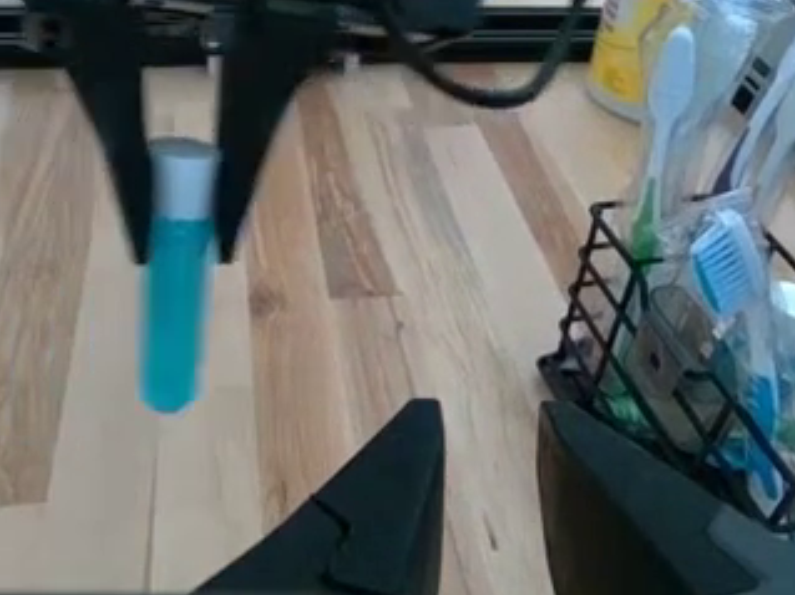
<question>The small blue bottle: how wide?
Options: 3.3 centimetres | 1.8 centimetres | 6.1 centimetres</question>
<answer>1.8 centimetres</answer>
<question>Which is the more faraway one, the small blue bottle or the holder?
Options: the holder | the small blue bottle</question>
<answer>the holder</answer>
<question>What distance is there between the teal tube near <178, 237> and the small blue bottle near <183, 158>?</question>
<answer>2.5 centimetres</answer>
